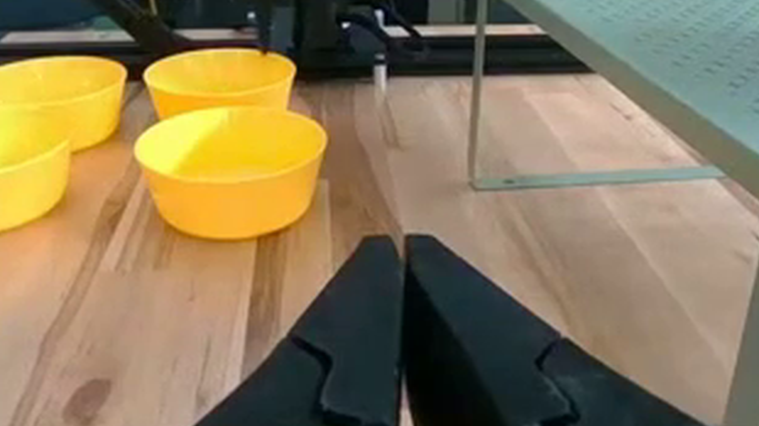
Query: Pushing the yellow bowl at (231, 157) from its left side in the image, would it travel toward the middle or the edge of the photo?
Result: The middle.
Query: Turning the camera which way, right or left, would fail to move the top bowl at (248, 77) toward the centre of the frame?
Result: Right.
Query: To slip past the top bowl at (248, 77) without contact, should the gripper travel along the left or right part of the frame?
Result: Right.
